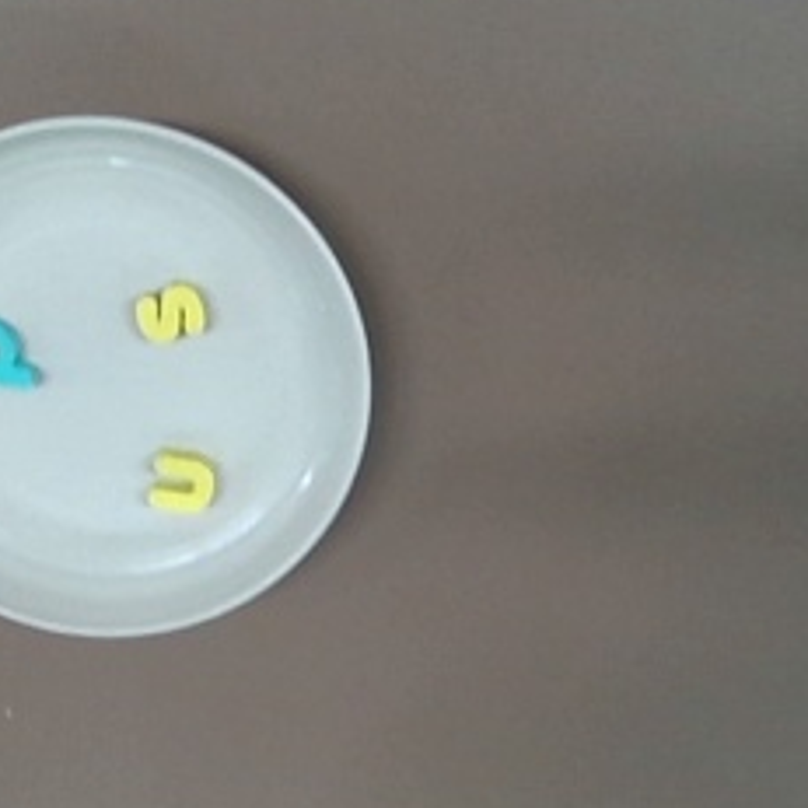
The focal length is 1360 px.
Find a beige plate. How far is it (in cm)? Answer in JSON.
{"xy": [99, 550], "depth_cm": 53.9}
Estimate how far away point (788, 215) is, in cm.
48.3
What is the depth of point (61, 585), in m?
0.540
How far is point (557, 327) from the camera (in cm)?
50.3
